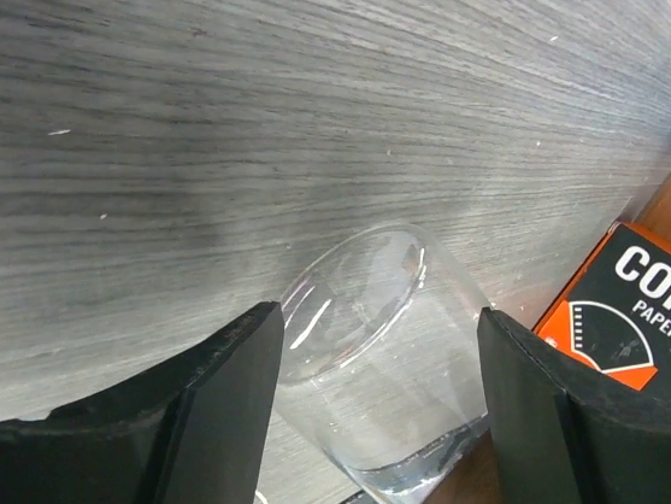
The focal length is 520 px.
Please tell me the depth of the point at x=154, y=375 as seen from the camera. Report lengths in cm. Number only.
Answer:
9.4
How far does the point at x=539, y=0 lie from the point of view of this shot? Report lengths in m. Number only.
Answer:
0.161
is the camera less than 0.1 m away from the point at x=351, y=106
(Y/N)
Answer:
N.
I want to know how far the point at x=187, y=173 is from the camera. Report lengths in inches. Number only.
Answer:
4.8
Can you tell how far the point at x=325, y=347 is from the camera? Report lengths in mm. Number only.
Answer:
175
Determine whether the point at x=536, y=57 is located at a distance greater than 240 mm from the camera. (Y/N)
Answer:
N.
